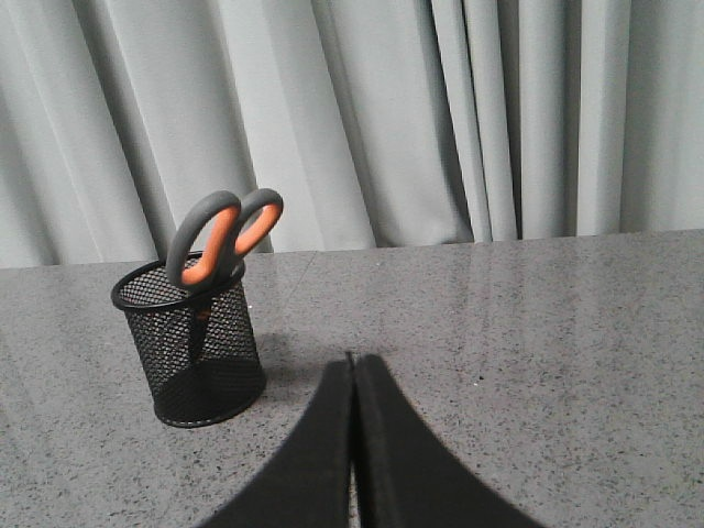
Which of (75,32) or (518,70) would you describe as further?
(75,32)

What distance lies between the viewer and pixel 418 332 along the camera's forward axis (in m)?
0.45

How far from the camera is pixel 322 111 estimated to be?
591 millimetres

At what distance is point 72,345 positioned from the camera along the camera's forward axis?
19.78 inches

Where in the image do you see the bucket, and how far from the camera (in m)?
(193, 352), 0.353 m

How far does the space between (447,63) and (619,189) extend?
0.23 meters

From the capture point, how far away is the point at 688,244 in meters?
0.53

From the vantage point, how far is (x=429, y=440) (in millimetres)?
80

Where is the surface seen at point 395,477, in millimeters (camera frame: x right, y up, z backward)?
(5, -29, -70)

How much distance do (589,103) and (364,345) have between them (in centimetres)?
33.4

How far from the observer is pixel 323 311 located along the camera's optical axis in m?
0.50

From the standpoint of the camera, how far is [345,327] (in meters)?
0.47

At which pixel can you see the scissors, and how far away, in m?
(223, 237), 0.311 m

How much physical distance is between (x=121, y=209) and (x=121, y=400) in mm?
335

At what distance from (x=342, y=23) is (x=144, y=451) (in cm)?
45.6

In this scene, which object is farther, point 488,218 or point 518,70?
point 488,218

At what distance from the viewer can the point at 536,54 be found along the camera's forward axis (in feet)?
1.75

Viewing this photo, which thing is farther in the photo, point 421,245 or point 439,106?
point 421,245

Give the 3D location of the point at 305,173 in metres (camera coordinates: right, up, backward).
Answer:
(-0.058, 0.091, -0.615)
